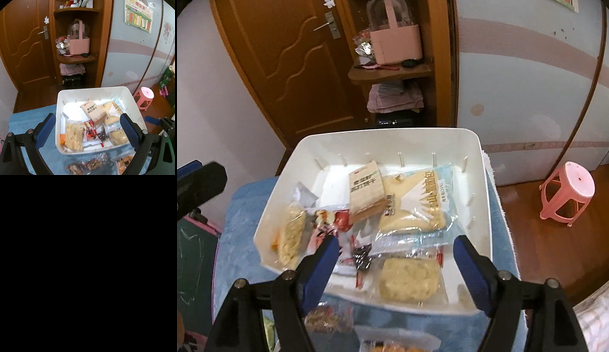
The distance from the camera to the pale bread bag at pixel [420, 197] is 10.1 inches.
The pale bread bag at pixel [420, 197] lies at a distance from the spot at pixel [299, 166] of about 8.9 inches.
From the viewpoint of this photo, the spot at pixel [458, 186] is 11.7 inches away.
